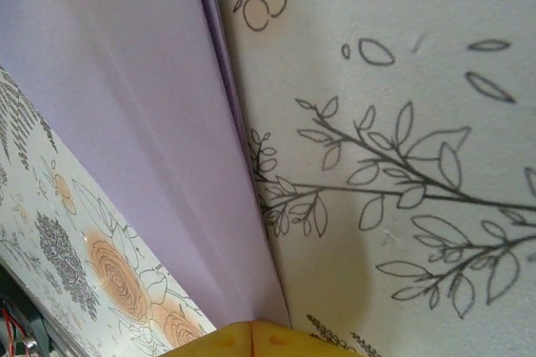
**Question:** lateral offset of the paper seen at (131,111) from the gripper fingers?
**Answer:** Left: 0.029 m

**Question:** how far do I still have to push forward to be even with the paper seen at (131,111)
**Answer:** Roughly 0.019 m

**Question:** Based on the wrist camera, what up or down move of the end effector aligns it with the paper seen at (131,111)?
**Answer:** Up: 0.053 m

